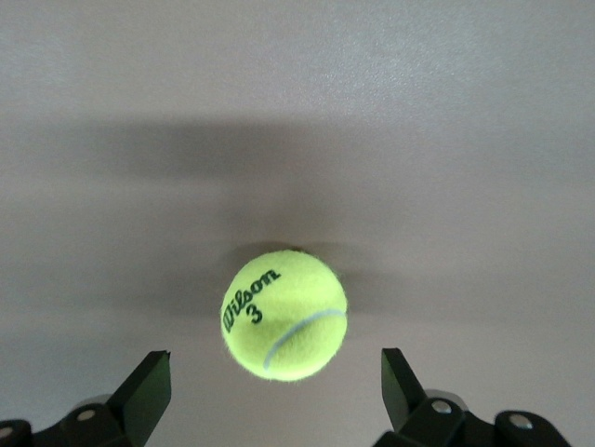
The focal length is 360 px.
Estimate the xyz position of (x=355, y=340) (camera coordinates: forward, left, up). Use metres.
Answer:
(0.235, -0.037, -0.075)

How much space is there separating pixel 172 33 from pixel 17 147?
112mm

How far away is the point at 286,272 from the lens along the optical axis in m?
0.18

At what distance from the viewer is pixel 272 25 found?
180 mm

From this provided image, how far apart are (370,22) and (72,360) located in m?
0.28

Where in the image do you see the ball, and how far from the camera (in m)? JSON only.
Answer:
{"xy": [285, 314], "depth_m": 0.167}

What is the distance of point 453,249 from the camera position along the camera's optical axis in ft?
0.70

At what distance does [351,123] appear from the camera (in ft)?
0.63

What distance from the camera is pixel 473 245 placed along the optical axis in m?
0.21

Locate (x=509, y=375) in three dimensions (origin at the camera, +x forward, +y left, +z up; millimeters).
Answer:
(239, -141, -101)

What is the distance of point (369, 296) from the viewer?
225mm

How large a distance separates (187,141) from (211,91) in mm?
30

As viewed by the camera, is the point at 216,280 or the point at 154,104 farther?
the point at 216,280

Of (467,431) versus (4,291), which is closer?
(467,431)

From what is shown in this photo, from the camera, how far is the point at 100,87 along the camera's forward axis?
192mm

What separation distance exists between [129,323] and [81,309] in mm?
33

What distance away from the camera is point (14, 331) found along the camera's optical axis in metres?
0.24

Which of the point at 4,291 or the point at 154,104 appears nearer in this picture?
the point at 154,104
